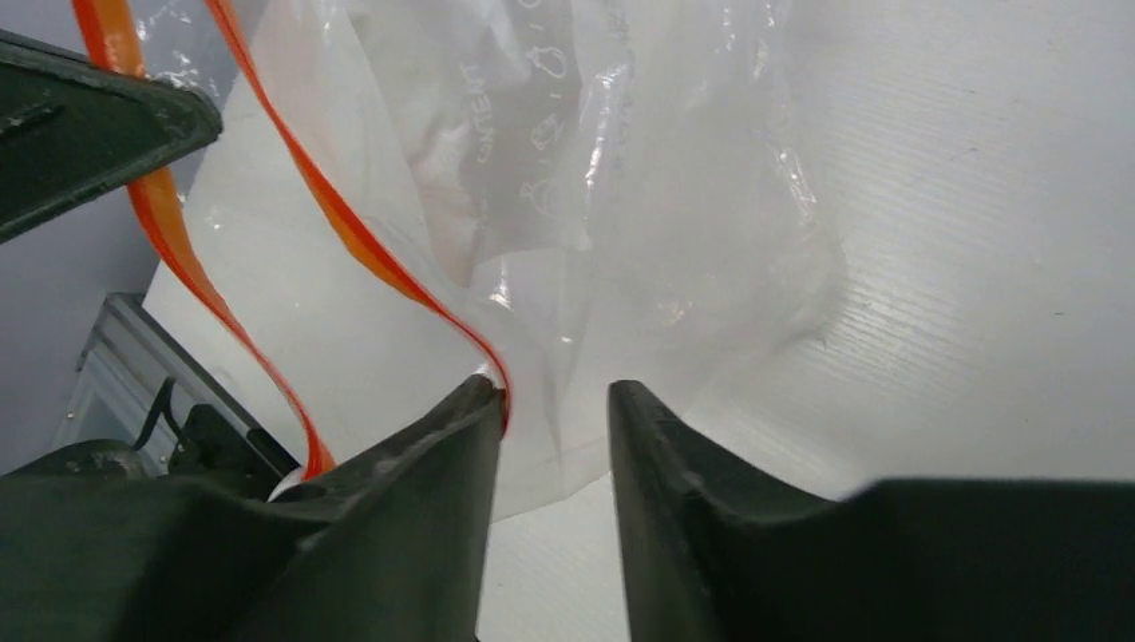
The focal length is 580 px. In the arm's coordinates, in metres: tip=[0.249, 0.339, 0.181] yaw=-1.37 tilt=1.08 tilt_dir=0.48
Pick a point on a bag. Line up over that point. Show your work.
Bag: pixel (533, 147)
Going straight down, the gripper lands at: (706, 396)
Error right in the picture ~ -0.105 m
Error up in the picture ~ 0.156 m
Picture right, in the arm's axes = (cos(yaw), sin(yaw)) = (cos(-1.37), sin(-1.37)) = (0.199, -0.980)
Picture up, in the arm's axes = (-sin(yaw), cos(yaw)) = (0.980, 0.199)
Move = error right * picture right + error up * picture up = -0.105 * (0.199, -0.980) + 0.156 * (0.980, 0.199) = (0.132, 0.134) m
New position = tip + move = (0.249, 0.339) + (0.132, 0.134) = (0.381, 0.473) m
Distance to move = sqrt(0.132**2 + 0.134**2) = 0.188 m
Already lined up (within 0.02 m)? 0.188 >= 0.02, so no
